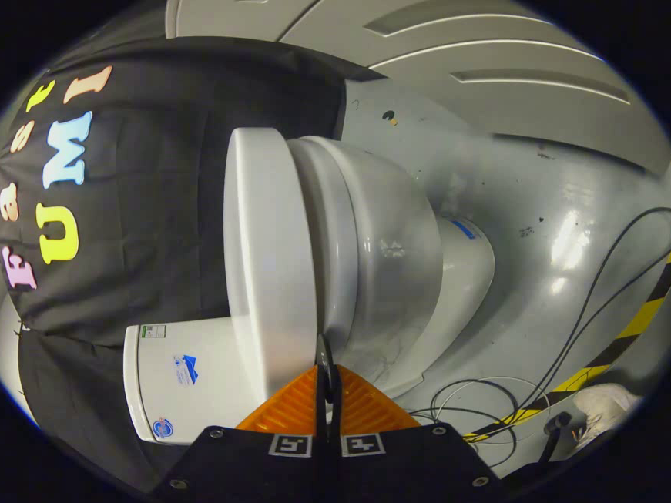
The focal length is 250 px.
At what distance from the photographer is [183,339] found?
1.517 ft

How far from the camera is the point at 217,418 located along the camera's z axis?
31.1 centimetres

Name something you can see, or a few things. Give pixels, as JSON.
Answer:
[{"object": "toilet bowl", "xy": [387, 260]}]

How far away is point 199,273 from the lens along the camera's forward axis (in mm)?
1050

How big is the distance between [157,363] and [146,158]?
2.872ft

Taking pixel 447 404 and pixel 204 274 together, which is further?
pixel 204 274

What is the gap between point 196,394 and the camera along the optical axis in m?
0.345

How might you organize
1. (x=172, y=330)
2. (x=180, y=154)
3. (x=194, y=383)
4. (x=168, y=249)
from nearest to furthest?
(x=194, y=383)
(x=172, y=330)
(x=180, y=154)
(x=168, y=249)

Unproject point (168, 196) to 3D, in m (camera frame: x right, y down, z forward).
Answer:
(-0.694, -0.266, 0.838)

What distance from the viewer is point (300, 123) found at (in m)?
0.969

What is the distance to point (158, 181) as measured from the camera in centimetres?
78.4

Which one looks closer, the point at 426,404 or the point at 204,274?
the point at 426,404

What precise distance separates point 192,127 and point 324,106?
60.4 centimetres

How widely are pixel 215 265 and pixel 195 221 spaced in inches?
10.36

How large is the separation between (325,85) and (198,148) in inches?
26.35

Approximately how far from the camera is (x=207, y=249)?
102.6 cm

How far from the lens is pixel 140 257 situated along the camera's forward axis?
863 millimetres

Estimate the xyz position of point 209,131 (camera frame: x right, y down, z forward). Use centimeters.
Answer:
(-50.8, -56.6, 80.0)
